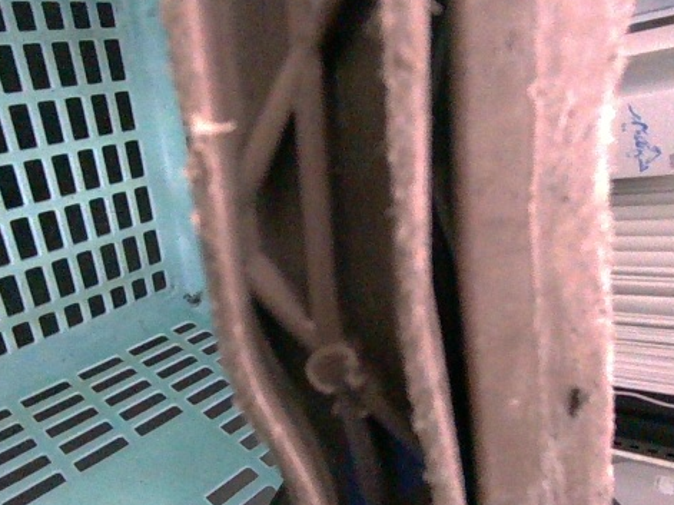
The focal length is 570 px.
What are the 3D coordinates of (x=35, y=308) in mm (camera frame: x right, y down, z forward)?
(-69, 13, 133)

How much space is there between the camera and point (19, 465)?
11.3 centimetres

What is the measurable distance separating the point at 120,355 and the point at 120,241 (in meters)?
0.028

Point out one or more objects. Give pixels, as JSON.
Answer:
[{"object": "brown handles", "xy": [538, 200]}]

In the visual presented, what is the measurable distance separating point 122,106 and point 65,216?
0.029 m

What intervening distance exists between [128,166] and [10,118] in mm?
27

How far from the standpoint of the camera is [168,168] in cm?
15.0

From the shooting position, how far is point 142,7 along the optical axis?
0.137m

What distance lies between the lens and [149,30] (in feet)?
0.457

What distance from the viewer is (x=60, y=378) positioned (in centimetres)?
13.8

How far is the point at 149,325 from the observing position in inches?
5.94

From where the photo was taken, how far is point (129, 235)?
14.6cm

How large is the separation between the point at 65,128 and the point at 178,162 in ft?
0.093

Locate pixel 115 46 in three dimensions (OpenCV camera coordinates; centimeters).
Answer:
(-5.1, -4.8, 13.5)

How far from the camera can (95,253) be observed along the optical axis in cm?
14.1
